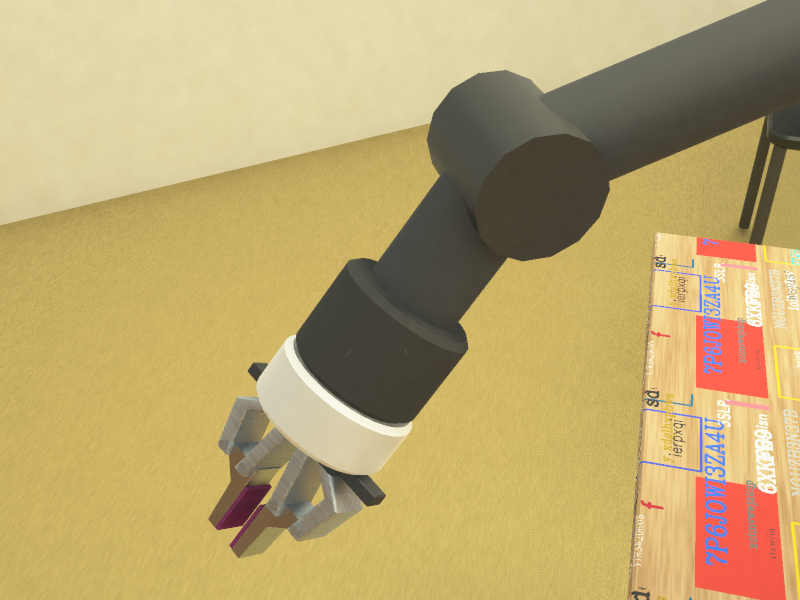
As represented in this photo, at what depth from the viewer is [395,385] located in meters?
0.374

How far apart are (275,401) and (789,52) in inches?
9.51

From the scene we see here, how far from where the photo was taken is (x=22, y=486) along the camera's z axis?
180.1 centimetres

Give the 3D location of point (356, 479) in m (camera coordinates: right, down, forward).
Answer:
(-0.018, 0.075, 0.394)

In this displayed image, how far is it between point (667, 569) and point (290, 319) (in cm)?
162.5

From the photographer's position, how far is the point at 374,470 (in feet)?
1.304

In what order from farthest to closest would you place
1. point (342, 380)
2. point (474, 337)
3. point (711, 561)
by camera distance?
point (474, 337) > point (711, 561) > point (342, 380)

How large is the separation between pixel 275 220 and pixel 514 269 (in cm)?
67.2

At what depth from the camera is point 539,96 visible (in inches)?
14.62

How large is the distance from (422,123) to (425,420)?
1.350 meters

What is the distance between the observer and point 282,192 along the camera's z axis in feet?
8.801

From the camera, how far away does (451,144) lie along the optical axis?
369mm

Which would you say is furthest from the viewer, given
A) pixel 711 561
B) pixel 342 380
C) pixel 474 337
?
pixel 474 337

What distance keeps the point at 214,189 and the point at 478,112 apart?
7.924ft

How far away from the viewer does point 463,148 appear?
36.0cm

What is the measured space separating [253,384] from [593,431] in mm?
724

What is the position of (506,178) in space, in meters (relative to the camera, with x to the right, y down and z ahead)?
(0.039, -0.044, 0.344)

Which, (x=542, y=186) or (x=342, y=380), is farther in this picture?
(x=342, y=380)

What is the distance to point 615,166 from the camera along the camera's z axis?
1.199ft

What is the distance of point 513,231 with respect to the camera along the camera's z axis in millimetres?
359

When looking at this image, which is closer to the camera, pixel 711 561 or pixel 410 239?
pixel 410 239

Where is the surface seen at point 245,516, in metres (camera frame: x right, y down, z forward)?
(-0.071, 0.100, 0.433)
